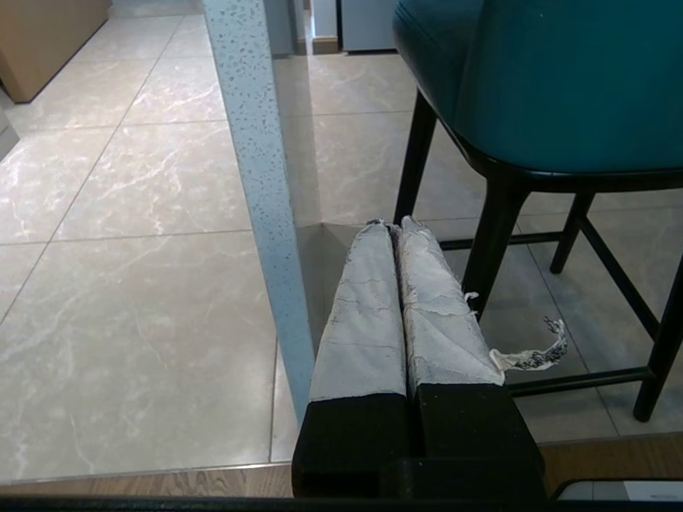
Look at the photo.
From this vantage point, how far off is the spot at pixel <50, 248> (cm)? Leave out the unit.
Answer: 116.0
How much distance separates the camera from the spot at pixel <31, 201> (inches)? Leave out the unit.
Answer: 51.3
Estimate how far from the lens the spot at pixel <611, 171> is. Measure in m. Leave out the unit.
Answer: 0.401
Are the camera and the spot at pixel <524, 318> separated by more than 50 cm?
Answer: Yes.
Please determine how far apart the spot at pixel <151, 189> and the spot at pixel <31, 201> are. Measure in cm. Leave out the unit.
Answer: 32.9
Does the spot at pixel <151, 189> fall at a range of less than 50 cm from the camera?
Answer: No.
